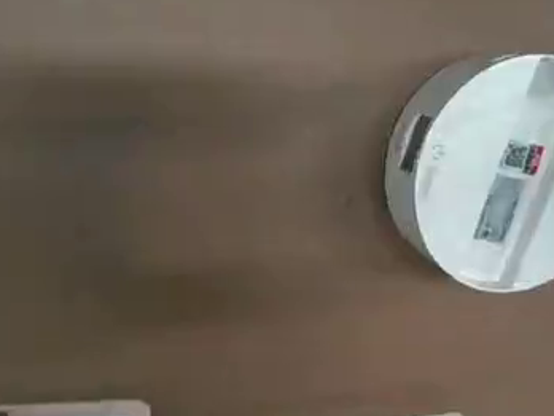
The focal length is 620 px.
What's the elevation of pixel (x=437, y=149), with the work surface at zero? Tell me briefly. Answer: Its height is 0.037 metres.
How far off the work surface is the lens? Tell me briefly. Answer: The camera is at 0.290 metres.
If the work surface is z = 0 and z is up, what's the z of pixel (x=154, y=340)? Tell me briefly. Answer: It's 0.000 metres up.
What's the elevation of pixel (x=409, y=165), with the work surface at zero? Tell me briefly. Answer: Its height is 0.029 metres.
